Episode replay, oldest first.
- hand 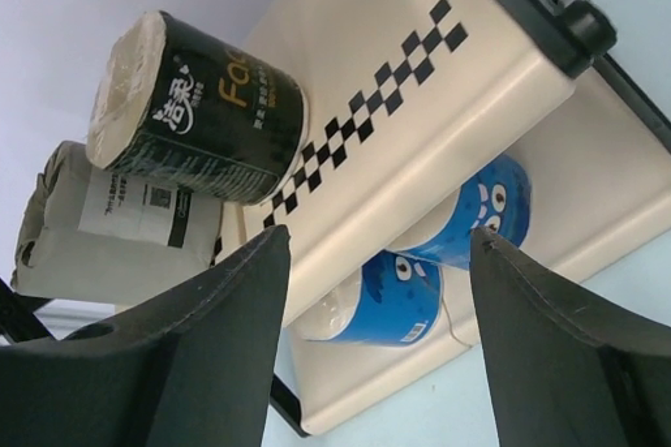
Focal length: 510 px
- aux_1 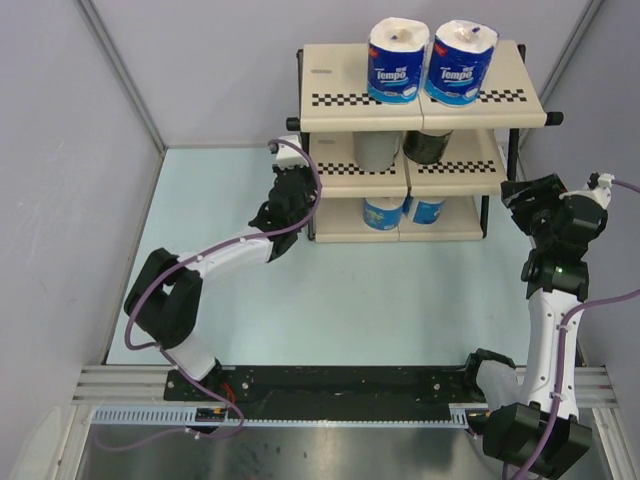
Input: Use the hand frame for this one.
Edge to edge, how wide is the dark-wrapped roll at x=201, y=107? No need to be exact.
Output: 9 cm
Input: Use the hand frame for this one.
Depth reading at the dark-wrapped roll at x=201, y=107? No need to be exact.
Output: 28 cm
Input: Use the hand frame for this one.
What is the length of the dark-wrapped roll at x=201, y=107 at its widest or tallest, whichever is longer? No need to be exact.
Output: 13 cm
